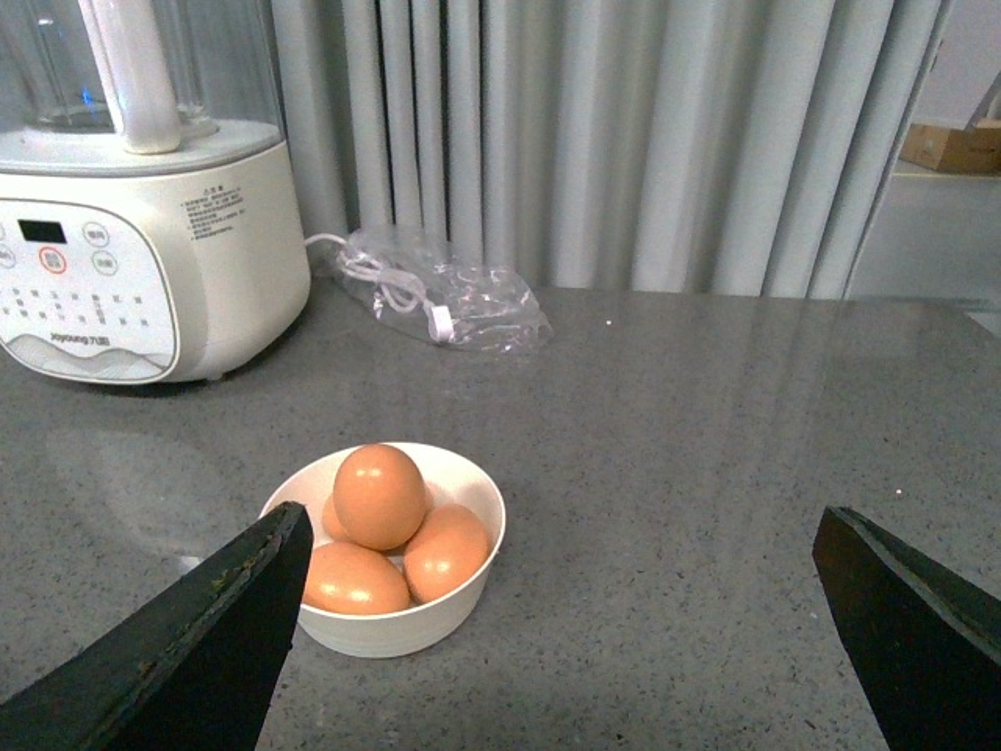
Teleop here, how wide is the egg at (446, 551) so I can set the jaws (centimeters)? 5 cm.
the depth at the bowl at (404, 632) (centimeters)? 27 cm.
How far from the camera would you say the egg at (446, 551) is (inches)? 11 in.
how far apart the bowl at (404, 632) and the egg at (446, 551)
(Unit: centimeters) 4 cm.
